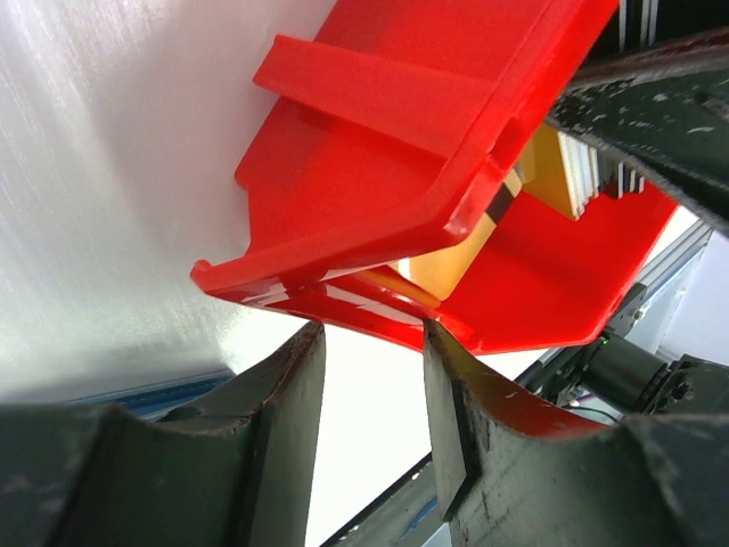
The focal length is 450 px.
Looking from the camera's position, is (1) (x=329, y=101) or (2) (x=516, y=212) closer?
(1) (x=329, y=101)

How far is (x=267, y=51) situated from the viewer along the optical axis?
0.377ft

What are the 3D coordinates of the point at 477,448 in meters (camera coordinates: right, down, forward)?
(0.017, 0.027, 0.069)

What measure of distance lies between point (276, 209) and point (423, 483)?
293mm

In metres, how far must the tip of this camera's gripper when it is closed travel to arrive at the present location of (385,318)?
0.013

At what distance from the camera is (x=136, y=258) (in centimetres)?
11.8

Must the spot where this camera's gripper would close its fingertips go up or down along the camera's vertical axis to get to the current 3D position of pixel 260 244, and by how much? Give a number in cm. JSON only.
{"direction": "up", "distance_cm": 2.6}

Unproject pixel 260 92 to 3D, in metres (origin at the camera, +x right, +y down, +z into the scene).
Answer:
(-0.030, -0.049, 0.119)

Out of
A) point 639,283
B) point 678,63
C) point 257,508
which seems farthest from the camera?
point 639,283

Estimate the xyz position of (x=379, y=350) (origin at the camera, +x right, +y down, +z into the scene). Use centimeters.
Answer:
(0.5, 3.6, 21.4)

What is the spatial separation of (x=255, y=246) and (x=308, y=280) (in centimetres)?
2.1

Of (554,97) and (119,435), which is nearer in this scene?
(119,435)

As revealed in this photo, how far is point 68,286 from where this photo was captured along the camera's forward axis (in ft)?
0.362

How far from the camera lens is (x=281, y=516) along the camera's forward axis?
82 mm

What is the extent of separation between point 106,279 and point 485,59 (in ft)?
0.343

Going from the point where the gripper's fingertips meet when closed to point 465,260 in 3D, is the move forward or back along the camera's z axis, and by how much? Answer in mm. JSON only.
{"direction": "forward", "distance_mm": 27}

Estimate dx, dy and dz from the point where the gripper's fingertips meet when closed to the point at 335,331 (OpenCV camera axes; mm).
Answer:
(-15, 4, 36)

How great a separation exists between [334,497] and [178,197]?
8.03 inches

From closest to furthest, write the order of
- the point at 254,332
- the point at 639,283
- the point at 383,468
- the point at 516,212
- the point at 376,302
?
the point at 376,302, the point at 254,332, the point at 516,212, the point at 383,468, the point at 639,283

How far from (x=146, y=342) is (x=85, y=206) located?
45 mm

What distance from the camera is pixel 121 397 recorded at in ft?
0.433

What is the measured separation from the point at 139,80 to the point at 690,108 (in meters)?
0.121

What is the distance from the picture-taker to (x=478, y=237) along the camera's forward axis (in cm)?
17.5

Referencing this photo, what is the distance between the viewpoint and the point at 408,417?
268 millimetres

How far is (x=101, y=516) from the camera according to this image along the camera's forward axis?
35mm

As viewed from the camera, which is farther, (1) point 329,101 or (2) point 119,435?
(1) point 329,101

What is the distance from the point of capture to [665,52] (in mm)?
94
